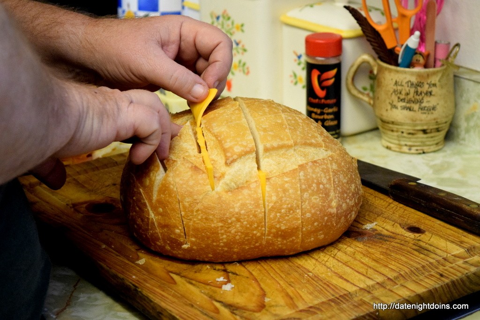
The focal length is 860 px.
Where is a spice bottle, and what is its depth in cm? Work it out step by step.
Position in the image: (324, 80)
Opposite edges: (322, 33), (332, 136)
Apparent size = √((332 − 322)² + (136 − 33)²) = 103 px
Physical size ≈ 13.0 cm
Depth = focal length × physical size / apparent size = 860 × 13.0 / 103 = 108.5 cm
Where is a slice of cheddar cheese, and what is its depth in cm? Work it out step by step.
Position in the image: (200, 137)
Opposite edges: (208, 91), (212, 190)
Apparent size = √((212 − 208)² + (190 − 91)²) = 99 px
Physical size ≈ 10.0 cm
Depth = focal length × physical size / apparent size = 860 × 10.0 / 99 = 86.9 cm
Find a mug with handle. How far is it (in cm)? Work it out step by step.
Position in the image: (408, 103)
Opposite edges: (355, 61), (445, 133)
Apparent size = √((445 − 355)² + (133 − 61)²) = 115 px
Physical size ≈ 14.2 cm
Depth = focal length × physical size / apparent size = 860 × 14.2 / 115 = 106.2 cm
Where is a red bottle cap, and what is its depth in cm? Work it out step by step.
Position in the image: (323, 44)
Opposite edges: (304, 44), (341, 44)
Apparent size = 341 − 304 = 37 px
Physical size ≈ 4.5 cm
Depth = focal length × physical size / apparent size = 860 × 4.5 / 37 = 104.6 cm
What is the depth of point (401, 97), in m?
1.057
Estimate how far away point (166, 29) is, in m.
0.885
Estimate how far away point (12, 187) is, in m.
0.782
